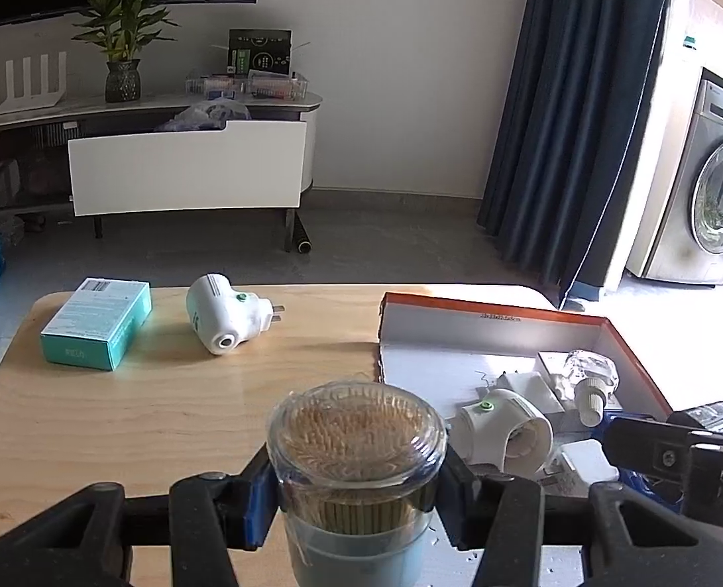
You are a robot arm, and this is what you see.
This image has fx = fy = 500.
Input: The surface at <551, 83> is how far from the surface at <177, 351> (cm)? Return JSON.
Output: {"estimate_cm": 130.8}
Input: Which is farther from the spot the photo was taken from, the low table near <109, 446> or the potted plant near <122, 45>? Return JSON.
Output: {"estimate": "potted plant"}
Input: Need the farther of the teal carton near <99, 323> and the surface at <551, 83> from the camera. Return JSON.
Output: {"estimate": "surface at <551, 83>"}
